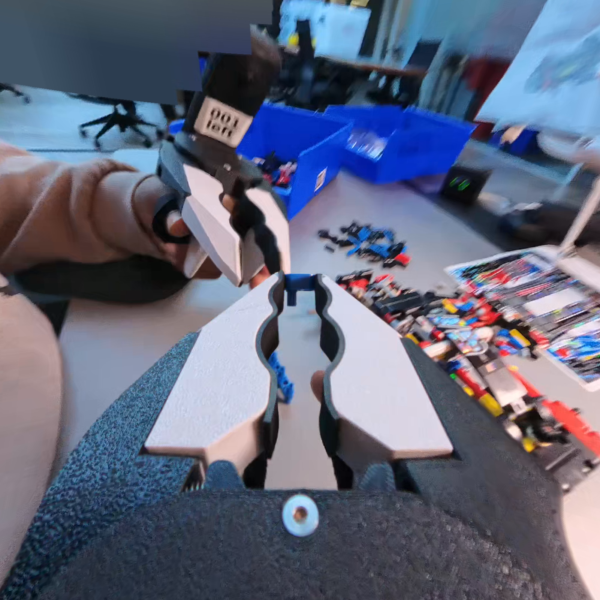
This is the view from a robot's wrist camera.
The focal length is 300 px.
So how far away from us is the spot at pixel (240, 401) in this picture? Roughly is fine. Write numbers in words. seven centimetres
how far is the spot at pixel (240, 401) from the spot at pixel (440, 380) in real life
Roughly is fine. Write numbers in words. five centimetres
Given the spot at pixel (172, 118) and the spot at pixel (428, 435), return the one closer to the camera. the spot at pixel (428, 435)
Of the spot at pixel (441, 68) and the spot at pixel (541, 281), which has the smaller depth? the spot at pixel (541, 281)
